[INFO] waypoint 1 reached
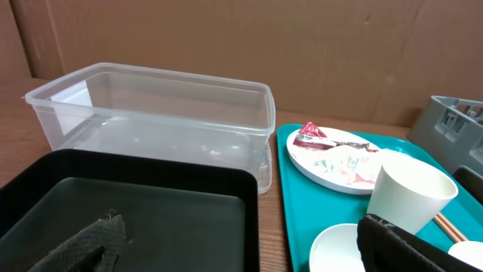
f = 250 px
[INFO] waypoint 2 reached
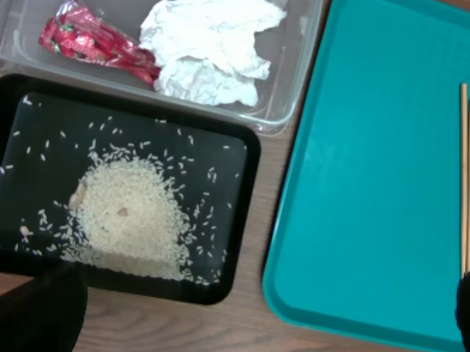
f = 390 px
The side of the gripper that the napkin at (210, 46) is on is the left.
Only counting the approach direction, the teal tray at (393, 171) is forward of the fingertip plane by 0.341 m.
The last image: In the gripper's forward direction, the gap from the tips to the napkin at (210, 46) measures 0.343 m.
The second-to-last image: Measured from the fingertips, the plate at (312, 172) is 0.299 m away.
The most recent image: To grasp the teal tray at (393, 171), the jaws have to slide right.
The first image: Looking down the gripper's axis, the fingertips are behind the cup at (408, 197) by 0.137 m.
